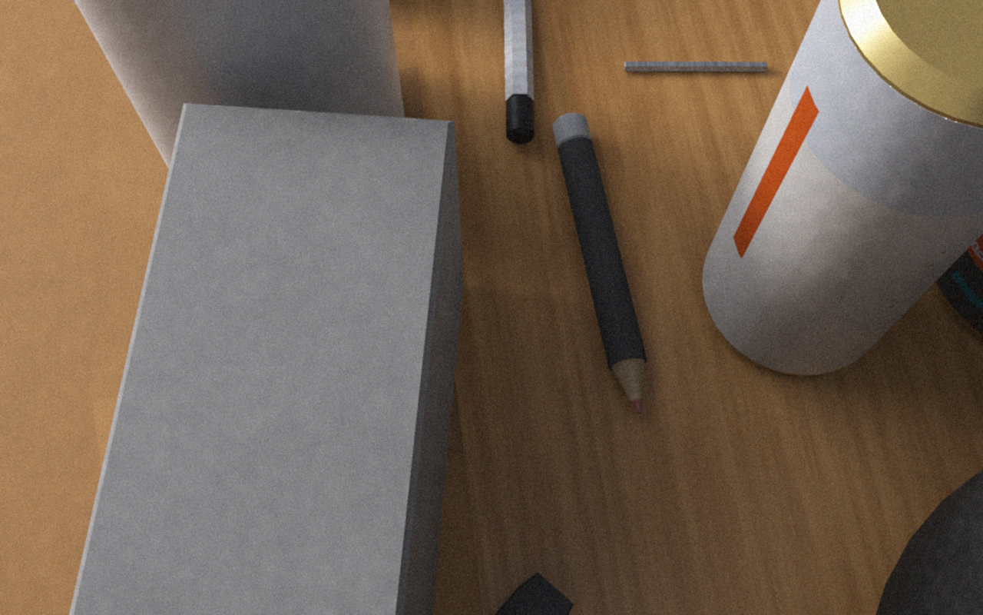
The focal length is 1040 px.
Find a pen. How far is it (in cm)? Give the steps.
Position in the image: (601, 255)
Endpoints: (585, 268), (621, 258)
Size in pixels = sqrt((621 - 585)^2 + (268 - 258)^2) = 37 px
True size: about 1.1 cm
Distance = focal length * true size / size in pixels = 1040 * 1.1 / 37 = 30.9 cm
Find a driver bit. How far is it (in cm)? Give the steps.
Position in the image: (696, 66)
Endpoints: (623, 66), (766, 66)
Size in pixels = 766 - 623 = 143 px
True size: about 4.5 cm
Distance = focal length * true size / size in pixels = 1040 * 4.5 / 143 = 32.7 cm
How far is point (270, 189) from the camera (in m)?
0.214
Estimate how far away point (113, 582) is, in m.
0.184
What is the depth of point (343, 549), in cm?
18.6
